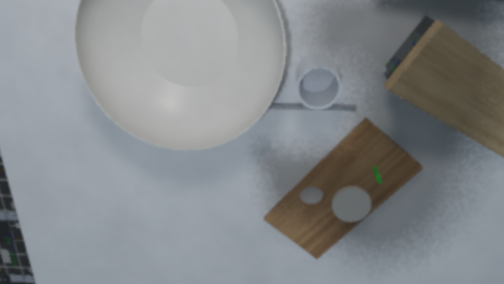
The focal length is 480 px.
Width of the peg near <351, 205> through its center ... 3.9 centimeters
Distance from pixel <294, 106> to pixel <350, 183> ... 10.0 centimeters
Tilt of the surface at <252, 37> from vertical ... 59 degrees
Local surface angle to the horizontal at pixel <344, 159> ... 0 degrees
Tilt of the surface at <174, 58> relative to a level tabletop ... 0 degrees
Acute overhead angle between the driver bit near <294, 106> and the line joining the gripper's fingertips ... 2 degrees
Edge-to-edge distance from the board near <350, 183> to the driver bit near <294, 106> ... 1.3 centimeters
